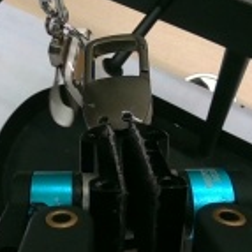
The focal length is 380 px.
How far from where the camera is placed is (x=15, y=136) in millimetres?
332

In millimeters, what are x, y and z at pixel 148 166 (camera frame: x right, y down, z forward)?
(5, 9, 87)

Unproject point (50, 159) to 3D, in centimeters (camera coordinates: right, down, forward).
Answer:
(-6.6, 2.9, 32.6)

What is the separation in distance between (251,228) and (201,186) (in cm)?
1.8

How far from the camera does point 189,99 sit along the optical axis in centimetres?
34.8

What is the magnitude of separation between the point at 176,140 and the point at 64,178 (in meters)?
0.241

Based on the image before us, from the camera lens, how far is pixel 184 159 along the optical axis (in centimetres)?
31.8

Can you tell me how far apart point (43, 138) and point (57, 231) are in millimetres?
274

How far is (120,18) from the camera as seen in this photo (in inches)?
16.00

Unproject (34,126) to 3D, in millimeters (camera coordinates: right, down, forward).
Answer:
(-83, 0, 339)

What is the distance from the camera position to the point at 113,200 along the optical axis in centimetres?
8.1

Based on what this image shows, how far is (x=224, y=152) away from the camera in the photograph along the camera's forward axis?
1.038 ft

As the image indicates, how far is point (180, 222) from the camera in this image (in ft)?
0.266

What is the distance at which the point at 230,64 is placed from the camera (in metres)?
0.189

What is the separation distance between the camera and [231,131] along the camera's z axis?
33.2 centimetres
